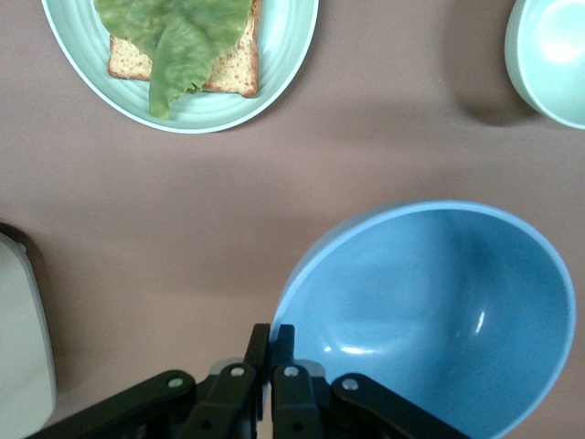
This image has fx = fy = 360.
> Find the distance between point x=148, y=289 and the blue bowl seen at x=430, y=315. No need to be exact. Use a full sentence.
distance from point x=148, y=289 to the blue bowl seen at x=430, y=315 is roughly 11 inches
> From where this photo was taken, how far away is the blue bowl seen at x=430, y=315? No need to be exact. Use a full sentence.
From the look of it, the blue bowl seen at x=430, y=315 is 7 inches from the camera.
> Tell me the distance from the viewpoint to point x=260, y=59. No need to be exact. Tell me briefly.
The distance from the camera to point x=260, y=59 is 11 inches.
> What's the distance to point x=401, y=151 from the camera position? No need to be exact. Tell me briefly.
The range from the camera to point x=401, y=151 is 12 inches.
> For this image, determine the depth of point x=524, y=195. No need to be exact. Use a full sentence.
From where the picture was taken, point x=524, y=195 is about 13 inches away.
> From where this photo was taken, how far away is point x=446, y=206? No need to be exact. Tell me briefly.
Measured from the camera, point x=446, y=206 is 5 inches away.
